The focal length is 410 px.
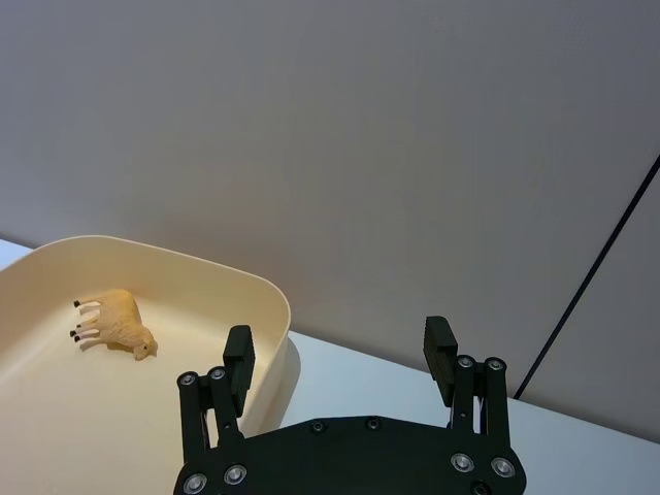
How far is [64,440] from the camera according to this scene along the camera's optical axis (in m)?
0.305

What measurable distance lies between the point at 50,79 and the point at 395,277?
323mm

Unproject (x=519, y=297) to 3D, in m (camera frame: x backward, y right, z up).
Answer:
(-0.311, 0.147, -0.038)

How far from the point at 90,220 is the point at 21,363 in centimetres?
14.8

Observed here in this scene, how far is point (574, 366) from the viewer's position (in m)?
0.332

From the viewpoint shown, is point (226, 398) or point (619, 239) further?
point (619, 239)

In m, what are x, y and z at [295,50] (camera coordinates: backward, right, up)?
(-0.250, -0.020, 0.122)

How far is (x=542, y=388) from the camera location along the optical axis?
0.358 m

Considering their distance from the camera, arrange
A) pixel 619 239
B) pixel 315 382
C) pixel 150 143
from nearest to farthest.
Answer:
pixel 619 239, pixel 150 143, pixel 315 382

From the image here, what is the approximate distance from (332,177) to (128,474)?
26.2 cm

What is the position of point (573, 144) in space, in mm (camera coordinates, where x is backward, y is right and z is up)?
(-233, 142, 60)

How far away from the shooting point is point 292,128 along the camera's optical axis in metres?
0.284

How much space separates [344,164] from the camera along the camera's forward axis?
0.289 metres

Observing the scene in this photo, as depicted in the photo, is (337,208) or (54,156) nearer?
(337,208)

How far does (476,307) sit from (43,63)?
396 mm

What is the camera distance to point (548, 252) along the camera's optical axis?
0.281 metres

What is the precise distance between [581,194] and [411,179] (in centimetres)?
10.4

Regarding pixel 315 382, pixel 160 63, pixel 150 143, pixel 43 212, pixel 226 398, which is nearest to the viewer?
pixel 226 398

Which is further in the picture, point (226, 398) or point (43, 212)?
point (43, 212)

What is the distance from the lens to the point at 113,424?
31.7cm

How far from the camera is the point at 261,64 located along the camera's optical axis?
26.2 centimetres

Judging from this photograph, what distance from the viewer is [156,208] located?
37.7 centimetres

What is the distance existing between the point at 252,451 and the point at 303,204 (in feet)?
0.754
